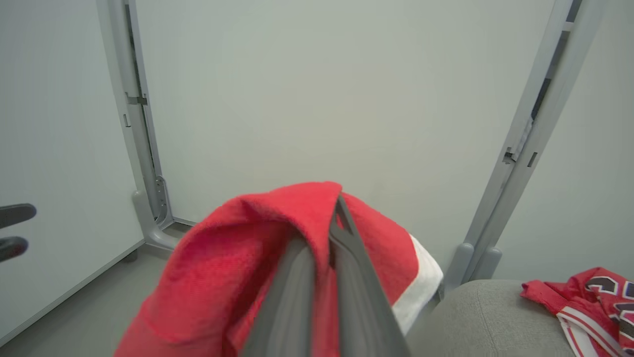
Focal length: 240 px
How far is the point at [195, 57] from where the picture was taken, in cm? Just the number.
63.9
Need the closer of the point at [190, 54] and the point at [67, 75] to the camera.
point at [67, 75]
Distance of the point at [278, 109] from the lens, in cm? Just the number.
64.7
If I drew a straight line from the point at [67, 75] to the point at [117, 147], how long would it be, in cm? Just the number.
20.0
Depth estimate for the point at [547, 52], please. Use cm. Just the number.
44.8
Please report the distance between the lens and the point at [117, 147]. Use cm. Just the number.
65.1
